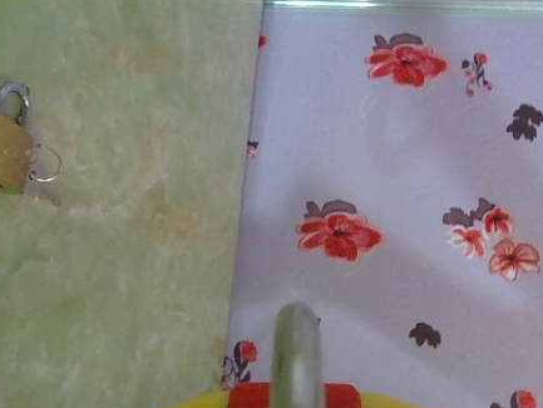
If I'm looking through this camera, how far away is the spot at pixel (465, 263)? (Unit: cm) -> 66.7
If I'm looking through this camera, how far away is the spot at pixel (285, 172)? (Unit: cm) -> 72.6
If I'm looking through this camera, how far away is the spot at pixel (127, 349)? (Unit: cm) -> 33.2
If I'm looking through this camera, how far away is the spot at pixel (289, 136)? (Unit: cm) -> 73.8
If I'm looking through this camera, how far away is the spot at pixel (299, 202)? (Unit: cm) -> 71.3
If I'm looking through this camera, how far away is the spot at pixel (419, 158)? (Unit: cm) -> 70.8
